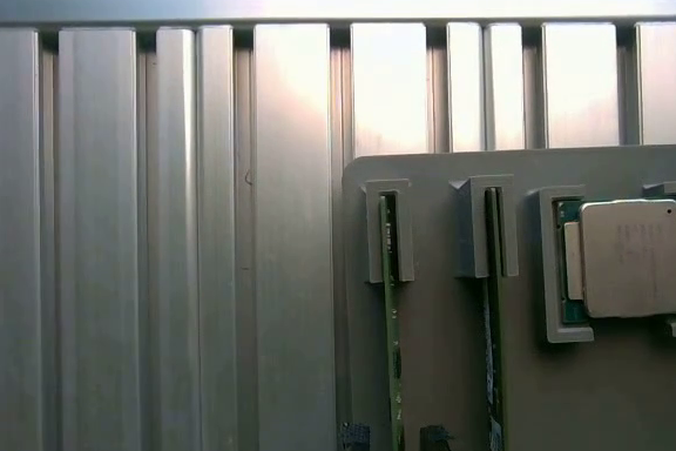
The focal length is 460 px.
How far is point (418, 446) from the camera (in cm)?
17.8
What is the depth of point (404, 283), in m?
0.18
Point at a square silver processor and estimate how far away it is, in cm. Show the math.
Location: (633, 237)
Endpoints: (629, 199), (636, 315)
Size in the image = sqrt((636 - 629)^2 + (315 - 199)^2) = 116 px
Physical size ≈ 4.3 cm
Depth = focal length * physical size / size in the image = 460 * 4.3 / 116 = 17.1 cm
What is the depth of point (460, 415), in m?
0.18
